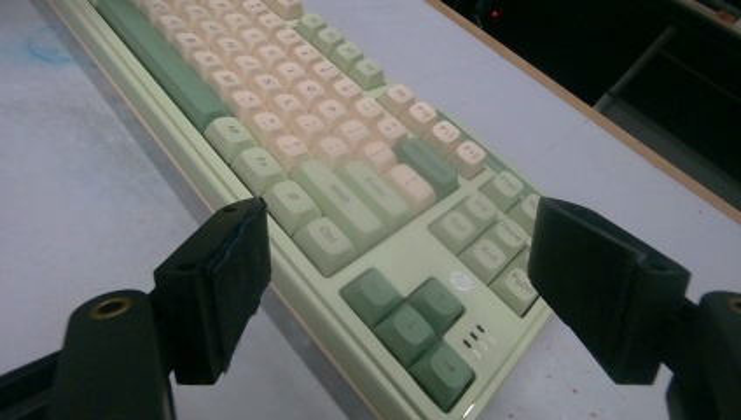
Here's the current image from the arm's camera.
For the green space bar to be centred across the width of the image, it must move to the right.
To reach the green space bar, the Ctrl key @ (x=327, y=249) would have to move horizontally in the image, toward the left.
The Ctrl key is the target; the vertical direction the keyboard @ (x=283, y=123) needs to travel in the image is down.
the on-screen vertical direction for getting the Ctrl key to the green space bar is up
